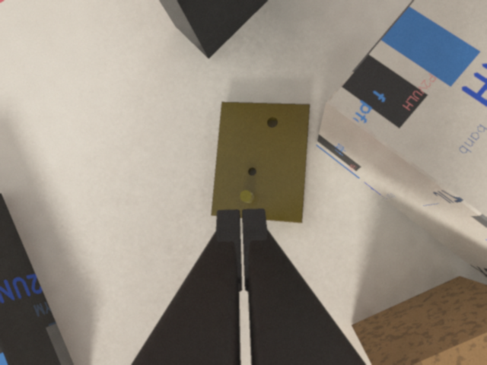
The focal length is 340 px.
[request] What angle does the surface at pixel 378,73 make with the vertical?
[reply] 90 degrees
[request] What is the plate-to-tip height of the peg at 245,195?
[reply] 1.1cm
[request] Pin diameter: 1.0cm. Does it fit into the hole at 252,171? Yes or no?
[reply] no
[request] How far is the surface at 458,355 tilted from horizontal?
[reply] 0 degrees
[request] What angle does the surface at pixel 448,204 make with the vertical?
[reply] 0 degrees
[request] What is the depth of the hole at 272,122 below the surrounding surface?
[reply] 0.5cm
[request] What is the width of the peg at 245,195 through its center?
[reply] 0.6cm
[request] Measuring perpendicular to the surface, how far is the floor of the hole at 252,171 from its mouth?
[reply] 0.6cm
